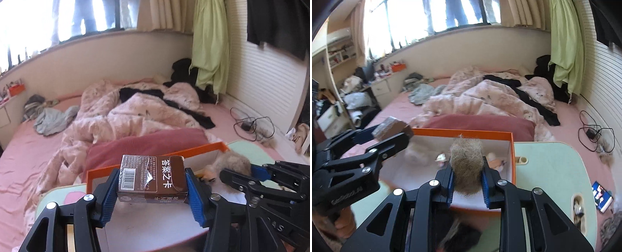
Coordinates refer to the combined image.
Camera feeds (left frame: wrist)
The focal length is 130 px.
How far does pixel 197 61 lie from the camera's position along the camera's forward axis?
947 mm

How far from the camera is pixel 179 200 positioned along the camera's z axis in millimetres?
92

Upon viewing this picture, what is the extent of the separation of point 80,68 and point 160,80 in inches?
29.01

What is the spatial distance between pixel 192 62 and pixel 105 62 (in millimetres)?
743

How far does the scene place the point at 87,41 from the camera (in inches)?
34.89

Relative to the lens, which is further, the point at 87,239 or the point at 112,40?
the point at 112,40

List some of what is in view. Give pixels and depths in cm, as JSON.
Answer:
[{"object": "orange box", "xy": [197, 151], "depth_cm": 22.5}]

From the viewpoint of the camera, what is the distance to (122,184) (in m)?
0.090

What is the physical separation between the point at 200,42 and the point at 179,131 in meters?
0.950

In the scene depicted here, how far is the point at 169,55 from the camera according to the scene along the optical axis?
111.0 centimetres

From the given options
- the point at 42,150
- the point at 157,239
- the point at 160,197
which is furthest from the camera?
the point at 42,150

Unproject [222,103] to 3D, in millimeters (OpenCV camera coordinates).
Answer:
(537, -180, 959)

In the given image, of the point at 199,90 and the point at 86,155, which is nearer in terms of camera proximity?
the point at 86,155

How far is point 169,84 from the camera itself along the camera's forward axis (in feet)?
3.636

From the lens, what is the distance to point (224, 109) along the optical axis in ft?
2.881

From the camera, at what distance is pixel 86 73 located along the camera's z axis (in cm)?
103.2

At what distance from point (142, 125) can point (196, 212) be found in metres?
0.404

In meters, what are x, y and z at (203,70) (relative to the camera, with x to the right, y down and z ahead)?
(0.362, -0.420, 0.904)
